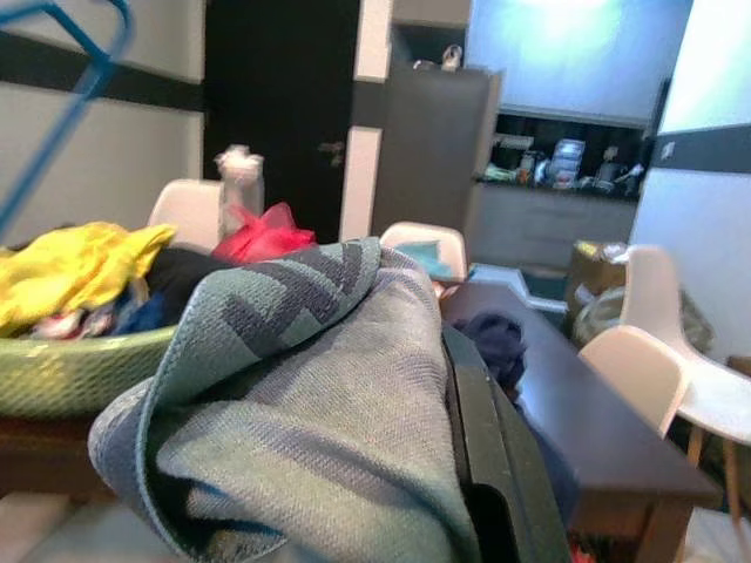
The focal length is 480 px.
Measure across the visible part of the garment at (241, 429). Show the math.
Physical size ≈ 6.2 cm
Endpoints: (91, 455), (444, 396)
Size in the image = sqrt((444 - 91)^2 + (455 - 396)^2) = 358 px
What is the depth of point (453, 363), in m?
0.09
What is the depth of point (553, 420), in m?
0.51
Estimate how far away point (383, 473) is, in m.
0.06
